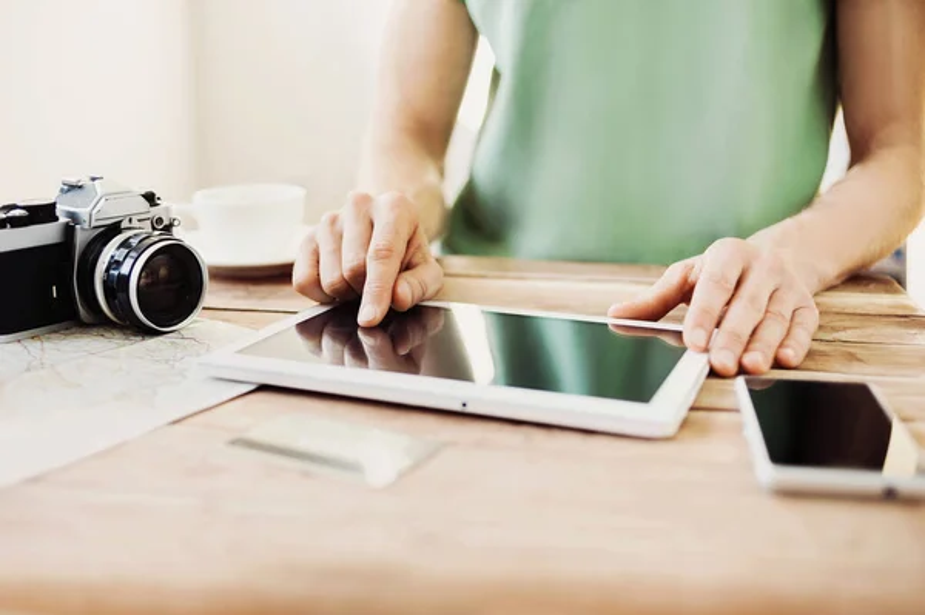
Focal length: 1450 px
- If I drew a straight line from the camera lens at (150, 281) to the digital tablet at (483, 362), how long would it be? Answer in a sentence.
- A string stretched from the camera lens at (150, 281) to the digital tablet at (483, 362) would measure 9 inches.
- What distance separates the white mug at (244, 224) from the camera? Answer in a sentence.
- Relative to the camera, the white mug at (244, 224) sits at a depth of 39 inches.
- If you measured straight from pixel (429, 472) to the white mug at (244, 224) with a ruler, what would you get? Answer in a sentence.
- Going straight from pixel (429, 472) to the white mug at (244, 224) covers 16 inches.
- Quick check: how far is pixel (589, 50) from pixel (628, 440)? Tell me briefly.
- The 3D distance between pixel (589, 50) and pixel (628, 440) comes to 20 inches.
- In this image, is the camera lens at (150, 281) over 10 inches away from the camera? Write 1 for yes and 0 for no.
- 1
